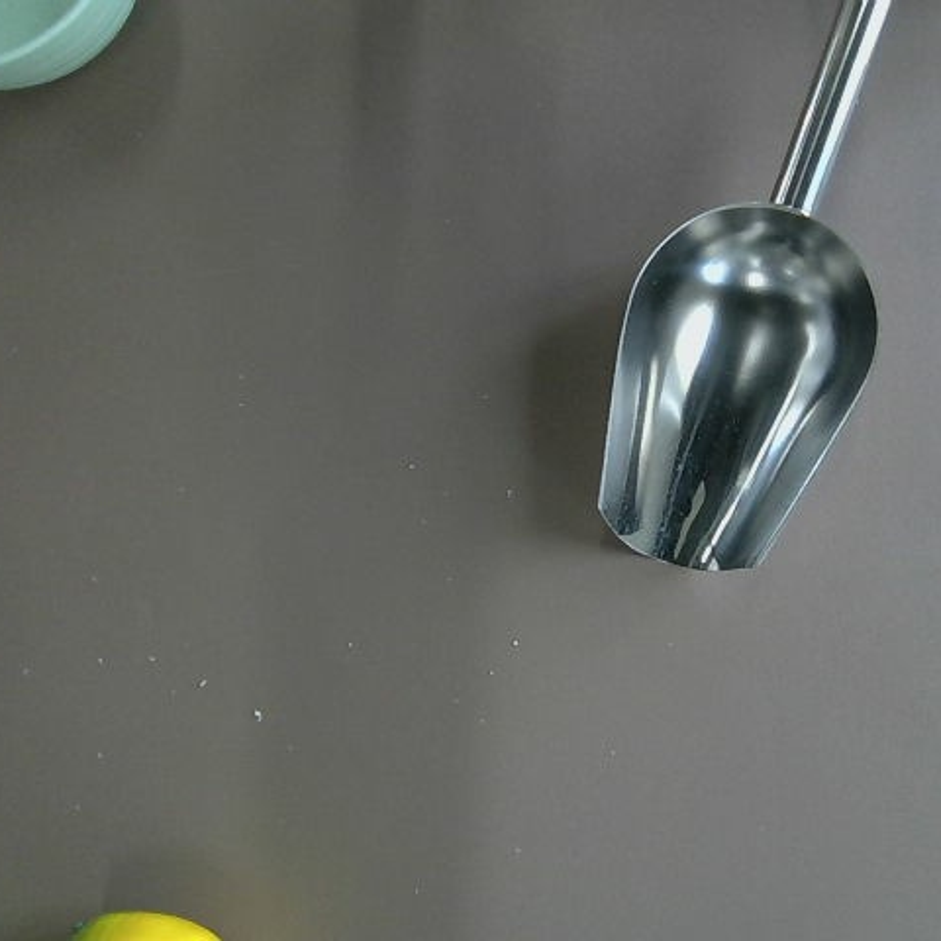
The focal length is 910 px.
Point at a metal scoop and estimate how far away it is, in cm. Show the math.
Position in the image: (749, 332)
Edge pixels: (651, 256), (872, 300)
Size in the image = sqrt((872 - 651)^2 + (300 - 256)^2) = 225 px
Actual size: about 8.5 cm
Distance = focal length * actual size / size in the image = 910 * 8.5 / 225 = 34.4 cm
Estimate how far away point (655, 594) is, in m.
0.381
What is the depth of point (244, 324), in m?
0.388
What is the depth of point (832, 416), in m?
0.354
